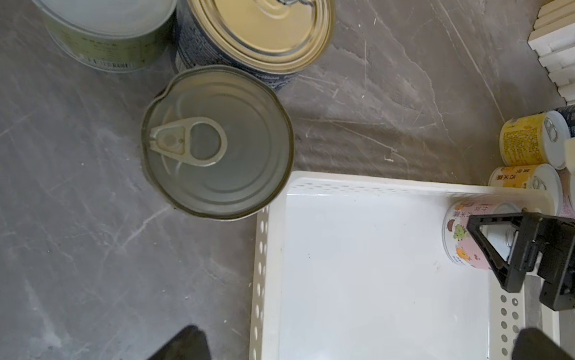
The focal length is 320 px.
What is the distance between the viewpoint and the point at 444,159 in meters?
0.371

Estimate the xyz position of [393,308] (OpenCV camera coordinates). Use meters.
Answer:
(0.114, 0.128, 0.333)

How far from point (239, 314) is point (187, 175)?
15.4 centimetres

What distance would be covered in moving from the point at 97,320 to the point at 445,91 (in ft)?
1.304

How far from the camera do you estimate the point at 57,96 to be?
0.810 feet

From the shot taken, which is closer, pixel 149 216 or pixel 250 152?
pixel 250 152

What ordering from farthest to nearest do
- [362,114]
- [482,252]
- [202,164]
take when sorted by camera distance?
[362,114] > [482,252] > [202,164]

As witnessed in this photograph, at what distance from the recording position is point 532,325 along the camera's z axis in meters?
0.339

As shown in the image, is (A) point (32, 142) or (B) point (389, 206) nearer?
(A) point (32, 142)

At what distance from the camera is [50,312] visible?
0.797 feet

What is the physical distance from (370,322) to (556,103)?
488mm

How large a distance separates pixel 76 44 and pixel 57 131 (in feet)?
0.192

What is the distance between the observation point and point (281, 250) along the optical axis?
20.9 centimetres

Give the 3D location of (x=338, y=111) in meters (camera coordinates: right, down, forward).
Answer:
(0.054, -0.065, 0.321)

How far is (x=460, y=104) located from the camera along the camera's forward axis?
1.269ft

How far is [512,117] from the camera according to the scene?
0.426m

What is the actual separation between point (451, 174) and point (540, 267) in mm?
158

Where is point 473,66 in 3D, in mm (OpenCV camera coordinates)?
(257, -147, 399)

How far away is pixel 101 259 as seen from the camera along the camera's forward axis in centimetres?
25.2

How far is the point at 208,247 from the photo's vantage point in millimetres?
275

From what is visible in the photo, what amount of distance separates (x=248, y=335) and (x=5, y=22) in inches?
10.20

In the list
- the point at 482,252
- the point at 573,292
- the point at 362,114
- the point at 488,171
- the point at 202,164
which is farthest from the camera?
the point at 488,171

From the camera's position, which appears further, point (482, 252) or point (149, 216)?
point (482, 252)
